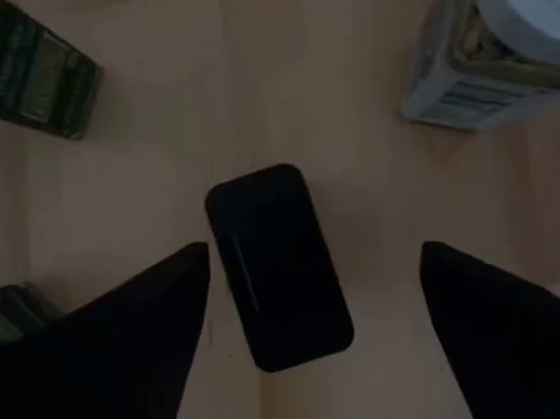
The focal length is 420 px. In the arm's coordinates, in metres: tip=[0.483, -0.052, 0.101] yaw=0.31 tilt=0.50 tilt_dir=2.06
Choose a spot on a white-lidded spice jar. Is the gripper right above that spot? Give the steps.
White-lidded spice jar: pixel (537, 13)
Spot straight below the gripper: (319, 262)
Offset right in the image ≈ 0.051 m
Offset up in the image ≈ 0.057 m
Image right, in the arm's axes = (cos(yaw), sin(yaw)) = (cos(0.31), sin(0.31)) = (0.952, 0.305)
Image up, in the arm's axes = (-sin(yaw), cos(yaw)) = (-0.305, 0.952)
Move = offset right × image right + offset up × image up = 0.051 × (0.952, 0.305) + 0.057 × (-0.305, 0.952) = (0.031, 0.070) m
Target = tip + move = (0.483, -0.052) + (0.031, 0.070) = (0.514, 0.018) m
Distance to move = √(0.031² + 0.070²) = 0.077 m
Lined up (within 0.02 m)? 0.077 ≥ 0.02, so no
